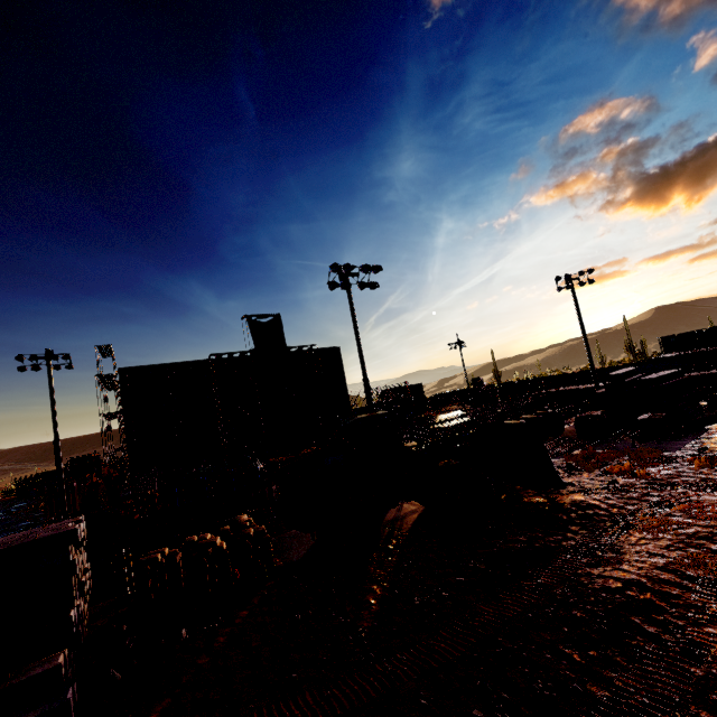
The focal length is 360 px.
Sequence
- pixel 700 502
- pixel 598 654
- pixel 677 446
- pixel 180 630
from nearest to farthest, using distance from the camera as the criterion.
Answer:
pixel 598 654, pixel 180 630, pixel 700 502, pixel 677 446

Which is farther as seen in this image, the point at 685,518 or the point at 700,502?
the point at 700,502

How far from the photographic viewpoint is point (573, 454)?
60.8ft

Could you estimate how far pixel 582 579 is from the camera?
8.14 metres

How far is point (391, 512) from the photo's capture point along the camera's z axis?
1487 cm

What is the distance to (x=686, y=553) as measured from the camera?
27.1 ft

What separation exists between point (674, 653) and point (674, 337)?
193 feet

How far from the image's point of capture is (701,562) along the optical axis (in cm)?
782

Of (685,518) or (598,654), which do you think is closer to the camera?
(598,654)

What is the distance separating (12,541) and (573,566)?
46.0 ft

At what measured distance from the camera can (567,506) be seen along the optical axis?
1167 centimetres

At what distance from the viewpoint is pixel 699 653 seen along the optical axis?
18.7ft

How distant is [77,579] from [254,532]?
461 cm

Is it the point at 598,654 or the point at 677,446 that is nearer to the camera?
the point at 598,654

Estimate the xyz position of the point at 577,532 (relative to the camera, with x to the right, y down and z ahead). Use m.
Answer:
(6.28, 5.00, 10.28)

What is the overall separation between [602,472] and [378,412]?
992 cm

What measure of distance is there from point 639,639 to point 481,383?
56.1 metres

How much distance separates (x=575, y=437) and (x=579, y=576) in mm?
16171

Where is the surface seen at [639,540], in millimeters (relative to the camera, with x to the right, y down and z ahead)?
(7259, 4709, 9273)

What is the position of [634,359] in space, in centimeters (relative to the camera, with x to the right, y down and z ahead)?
(4552, 9, 5909)

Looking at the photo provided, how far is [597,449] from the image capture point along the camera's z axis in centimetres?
1847

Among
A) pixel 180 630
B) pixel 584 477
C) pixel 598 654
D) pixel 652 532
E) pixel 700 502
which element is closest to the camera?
pixel 598 654

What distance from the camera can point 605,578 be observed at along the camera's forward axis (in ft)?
25.8
